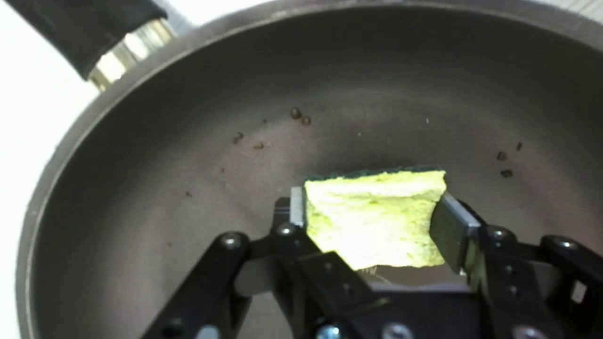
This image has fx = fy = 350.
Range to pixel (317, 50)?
148 millimeters.

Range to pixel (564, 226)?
172 millimeters.

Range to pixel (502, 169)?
168 millimeters.

